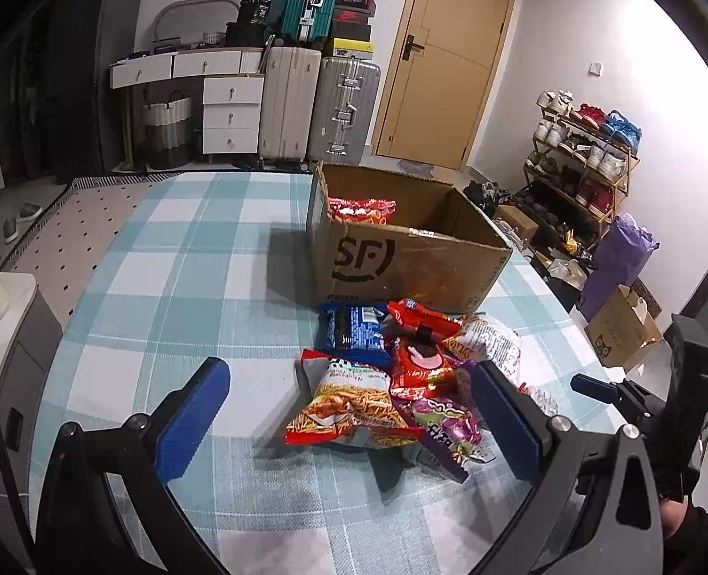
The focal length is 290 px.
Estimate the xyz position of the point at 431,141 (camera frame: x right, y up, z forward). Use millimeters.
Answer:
(673, 1245, 2208)

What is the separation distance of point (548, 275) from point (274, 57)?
1658 mm

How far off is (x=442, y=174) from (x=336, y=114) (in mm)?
1140

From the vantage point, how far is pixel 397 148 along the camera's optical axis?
2.202 metres

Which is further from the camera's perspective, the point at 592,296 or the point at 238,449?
the point at 592,296

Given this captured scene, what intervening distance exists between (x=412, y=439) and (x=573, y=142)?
177.1 cm

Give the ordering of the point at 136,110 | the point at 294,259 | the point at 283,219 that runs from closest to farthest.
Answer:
the point at 294,259 → the point at 283,219 → the point at 136,110

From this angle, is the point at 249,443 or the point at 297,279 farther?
the point at 297,279

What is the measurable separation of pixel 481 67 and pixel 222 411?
2.748 m

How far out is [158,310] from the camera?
252 mm

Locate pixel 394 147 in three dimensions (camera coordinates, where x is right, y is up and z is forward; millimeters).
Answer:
(342, 1153, 2185)

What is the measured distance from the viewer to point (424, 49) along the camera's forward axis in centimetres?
159.7

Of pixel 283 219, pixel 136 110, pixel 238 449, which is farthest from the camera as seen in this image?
pixel 136 110

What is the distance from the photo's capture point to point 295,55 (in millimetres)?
1157

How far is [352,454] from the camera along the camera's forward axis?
0.655 ft

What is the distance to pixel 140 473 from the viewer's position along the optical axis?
43 mm

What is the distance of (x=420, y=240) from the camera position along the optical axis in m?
0.252

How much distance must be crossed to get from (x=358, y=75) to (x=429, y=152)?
1.165 meters

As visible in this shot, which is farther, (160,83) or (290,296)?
(160,83)

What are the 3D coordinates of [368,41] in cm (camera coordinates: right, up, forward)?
(9.4, 147.3, 127.2)

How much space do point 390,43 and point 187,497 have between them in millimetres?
2407

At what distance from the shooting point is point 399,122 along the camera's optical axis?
2.030 m

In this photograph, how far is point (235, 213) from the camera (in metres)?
0.405
